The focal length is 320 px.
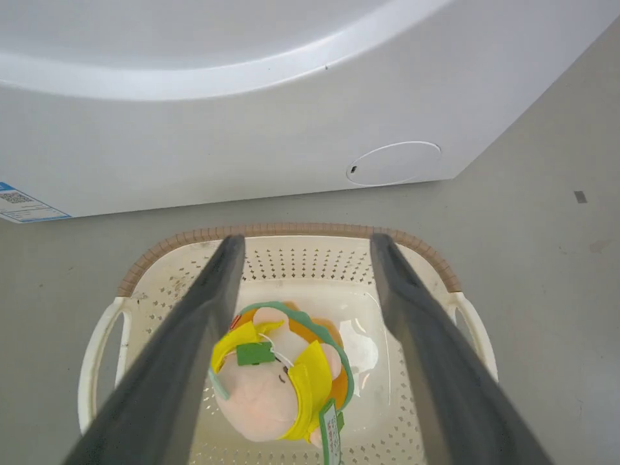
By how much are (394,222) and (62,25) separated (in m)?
0.410

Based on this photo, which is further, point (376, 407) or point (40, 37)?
point (376, 407)

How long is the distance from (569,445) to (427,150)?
400mm

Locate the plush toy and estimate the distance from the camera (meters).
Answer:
(281,381), 0.255 meters

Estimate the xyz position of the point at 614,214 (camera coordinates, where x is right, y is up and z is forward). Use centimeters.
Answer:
(48.3, 2.8, 47.5)

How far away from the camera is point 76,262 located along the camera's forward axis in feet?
1.441

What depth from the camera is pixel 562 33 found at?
21.1 centimetres

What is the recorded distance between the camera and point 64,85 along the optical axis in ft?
0.714

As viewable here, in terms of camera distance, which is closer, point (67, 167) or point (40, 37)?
point (40, 37)

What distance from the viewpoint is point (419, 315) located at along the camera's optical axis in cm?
6.9

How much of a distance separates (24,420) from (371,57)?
21.69 inches

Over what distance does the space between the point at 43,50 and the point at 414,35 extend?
25.1cm

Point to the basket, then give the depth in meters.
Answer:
[291,230], 0.289 meters

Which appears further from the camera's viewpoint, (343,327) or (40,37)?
(343,327)

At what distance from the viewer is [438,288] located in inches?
11.02

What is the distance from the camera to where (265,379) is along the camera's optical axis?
0.248 m

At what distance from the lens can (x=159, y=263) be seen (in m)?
0.293

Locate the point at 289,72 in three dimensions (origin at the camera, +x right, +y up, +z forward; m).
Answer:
(-0.015, 0.119, 0.230)

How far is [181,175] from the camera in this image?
1.149 feet
